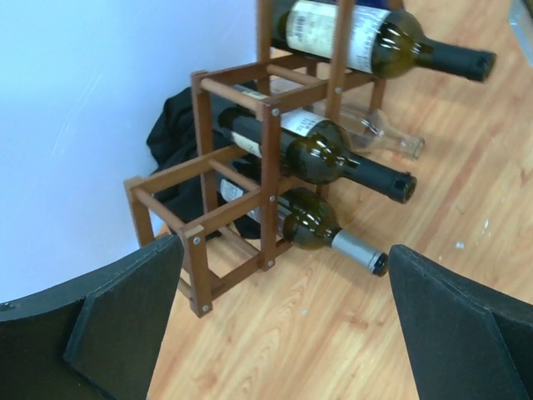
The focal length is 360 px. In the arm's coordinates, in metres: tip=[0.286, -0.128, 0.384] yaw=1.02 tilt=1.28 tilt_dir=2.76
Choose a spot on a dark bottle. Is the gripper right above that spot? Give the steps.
Dark bottle: pixel (316, 158)
Where the gripper would land: (427, 312)
Error right in the image ≈ -0.068 m
Error up in the image ≈ 0.147 m
Image right, in the arm's axes = (cos(yaw), sin(yaw)) = (cos(1.02), sin(1.02)) = (0.523, 0.852)
Image up, in the arm's axes = (-sin(yaw), cos(yaw)) = (-0.852, 0.523)
Move = error right × image right + error up × image up = -0.068 × (0.523, 0.852) + 0.147 × (-0.852, 0.523) = (-0.161, 0.019) m
Target = tip + move = (0.286, -0.128) + (-0.161, 0.019) = (0.125, -0.109) m
Distance to move = √((-0.161)² + 0.019²) = 0.162 m
Lined up (within 0.02 m)? 0.162 ≥ 0.02, so no
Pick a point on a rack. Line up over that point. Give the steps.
Rack: pixel (206, 287)
Where the gripper would land: (427, 312)
Error right in the image ≈ -0.199 m
Error up in the image ≈ 0.017 m
Image right, in the arm's axes = (cos(yaw), sin(yaw)) = (cos(1.02), sin(1.02)) = (0.523, 0.852)
Image up, in the arm's axes = (-sin(yaw), cos(yaw)) = (-0.852, 0.523)
Move = error right × image right + error up × image up = -0.199 × (0.523, 0.852) + 0.017 × (-0.852, 0.523) = (-0.119, -0.161) m
Target = tip + move = (0.286, -0.128) + (-0.119, -0.161) = (0.167, -0.289) m
Distance to move = √((-0.119)² + (-0.161)²) = 0.200 m
Lined up already (within 0.02 m)? 0.200 ≥ 0.02, so no
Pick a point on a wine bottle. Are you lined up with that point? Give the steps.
Wine bottle: pixel (390, 47)
Where the gripper would land: (427, 312)
Error right in the image ≈ 0.020 m, after correcting for the viewing angle (in raw pixels, the point is left of the landing spot)
Error up in the image ≈ 0.259 m
Image right, in the arm's axes = (cos(yaw), sin(yaw)) = (cos(1.02), sin(1.02)) = (0.523, 0.852)
Image up, in the arm's axes = (-sin(yaw), cos(yaw)) = (-0.852, 0.523)
Move = error right × image right + error up × image up = 0.020 × (0.523, 0.852) + 0.259 × (-0.852, 0.523) = (-0.210, 0.152) m
Target = tip + move = (0.286, -0.128) + (-0.210, 0.152) = (0.076, 0.024) m
Distance to move = √((-0.210)² + 0.152²) = 0.259 m
Lined up (within 0.02 m)? 0.259 ≥ 0.02, so no
